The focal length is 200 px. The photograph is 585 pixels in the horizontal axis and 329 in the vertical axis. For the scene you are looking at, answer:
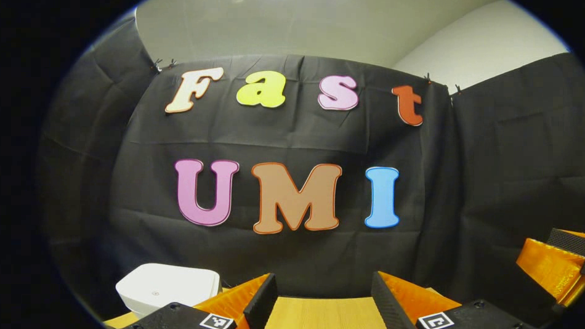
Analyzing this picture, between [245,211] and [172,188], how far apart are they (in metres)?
0.369

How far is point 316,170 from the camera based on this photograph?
2.392 ft

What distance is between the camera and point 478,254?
1.312ft

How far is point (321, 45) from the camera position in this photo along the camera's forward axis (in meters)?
1.588

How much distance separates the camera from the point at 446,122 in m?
0.671

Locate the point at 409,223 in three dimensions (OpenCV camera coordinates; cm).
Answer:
(45.2, 25.9, 62.3)

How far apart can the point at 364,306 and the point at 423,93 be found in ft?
3.670

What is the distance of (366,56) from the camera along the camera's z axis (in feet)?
5.212

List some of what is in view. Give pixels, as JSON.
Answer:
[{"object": "white garbage bin", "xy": [169, 288]}]

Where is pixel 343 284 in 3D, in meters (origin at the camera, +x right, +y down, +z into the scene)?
(0.190, 0.564, 0.640)

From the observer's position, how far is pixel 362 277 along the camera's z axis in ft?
2.064

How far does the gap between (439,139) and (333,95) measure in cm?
51.6

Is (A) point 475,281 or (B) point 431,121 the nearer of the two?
(A) point 475,281

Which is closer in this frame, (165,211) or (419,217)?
(419,217)

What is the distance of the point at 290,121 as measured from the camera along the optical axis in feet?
2.600

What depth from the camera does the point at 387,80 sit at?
798 mm

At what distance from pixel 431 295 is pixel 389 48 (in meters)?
2.047
